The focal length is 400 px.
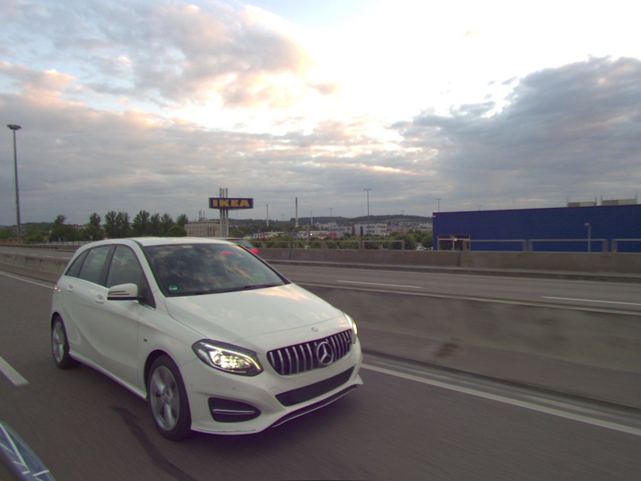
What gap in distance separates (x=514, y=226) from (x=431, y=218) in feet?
34.0

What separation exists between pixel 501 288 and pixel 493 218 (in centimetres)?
4257

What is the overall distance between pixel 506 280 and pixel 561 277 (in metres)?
1.67

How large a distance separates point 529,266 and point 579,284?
7.90ft

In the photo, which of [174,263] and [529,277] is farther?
[529,277]

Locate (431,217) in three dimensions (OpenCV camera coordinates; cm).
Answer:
(1503, -308, 5373)

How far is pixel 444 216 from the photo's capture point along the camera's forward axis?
52.8 meters

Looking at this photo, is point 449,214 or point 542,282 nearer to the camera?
point 542,282

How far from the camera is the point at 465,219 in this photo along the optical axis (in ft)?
168

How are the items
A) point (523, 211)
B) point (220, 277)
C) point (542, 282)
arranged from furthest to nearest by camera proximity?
point (523, 211) → point (542, 282) → point (220, 277)

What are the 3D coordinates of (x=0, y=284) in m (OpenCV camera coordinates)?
(-12.16, 1.64, 15.36)

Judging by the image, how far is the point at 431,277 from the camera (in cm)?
1384

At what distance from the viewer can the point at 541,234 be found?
46.1m

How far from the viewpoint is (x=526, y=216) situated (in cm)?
4704

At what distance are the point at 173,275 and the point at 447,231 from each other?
5115 centimetres

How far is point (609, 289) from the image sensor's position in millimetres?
9678

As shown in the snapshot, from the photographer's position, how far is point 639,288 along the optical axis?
32.6 feet

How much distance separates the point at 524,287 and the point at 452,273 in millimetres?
4071

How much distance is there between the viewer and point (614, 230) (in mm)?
42053

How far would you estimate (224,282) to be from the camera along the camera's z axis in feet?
16.6

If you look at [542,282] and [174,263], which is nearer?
[174,263]

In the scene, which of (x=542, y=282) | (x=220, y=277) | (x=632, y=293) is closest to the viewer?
(x=220, y=277)

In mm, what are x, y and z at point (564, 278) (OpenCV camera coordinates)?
(7370, 1117, 11991)
